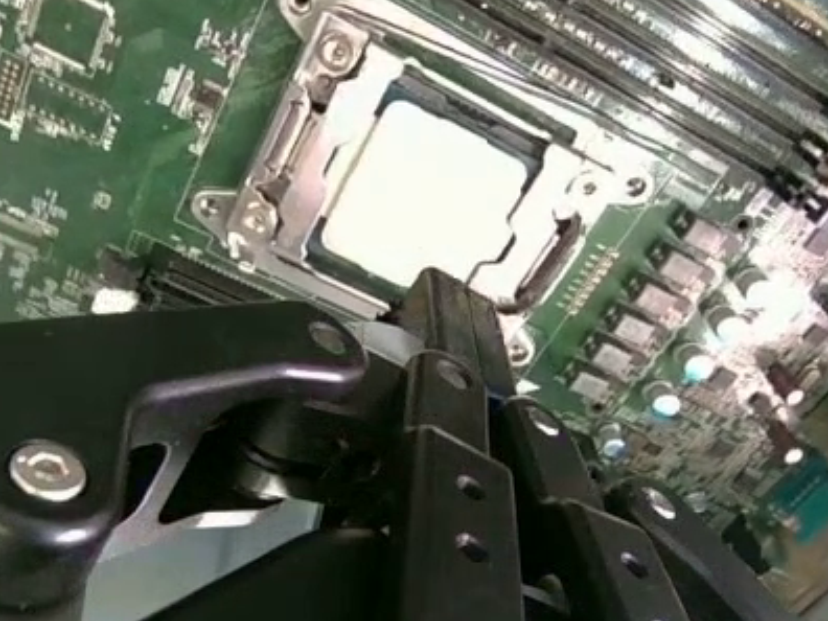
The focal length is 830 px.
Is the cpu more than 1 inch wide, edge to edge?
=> Yes.
